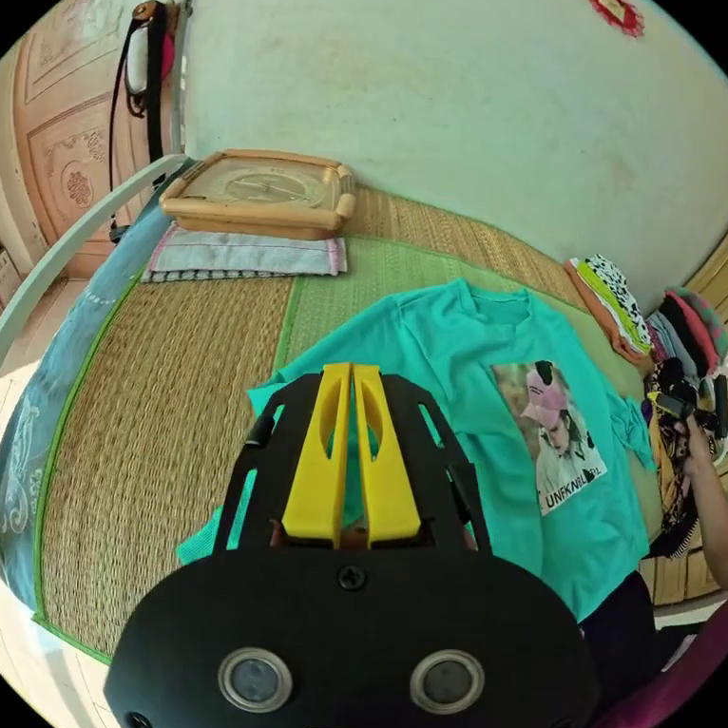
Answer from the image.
What's the 3D distance the surface at x=511, y=457 to the surface at x=159, y=340, in m? Answer in a sentence.
A string stretched from the surface at x=511, y=457 to the surface at x=159, y=340 would measure 0.533 metres.
So how far away from us is the striped cloth at x=244, y=255 in this picture, in m? Answer in a sentence.
The striped cloth at x=244, y=255 appears at a camera distance of 0.397 metres.
Give the pixel coordinates of the teal-blue long sleeve shirt.
x=482, y=357
What is the depth value of the surface at x=151, y=410, in m? Answer in a sentence.
Looking through the camera, the surface at x=151, y=410 is about 0.255 metres away.
Does this frame include the wooden framed clock?
yes
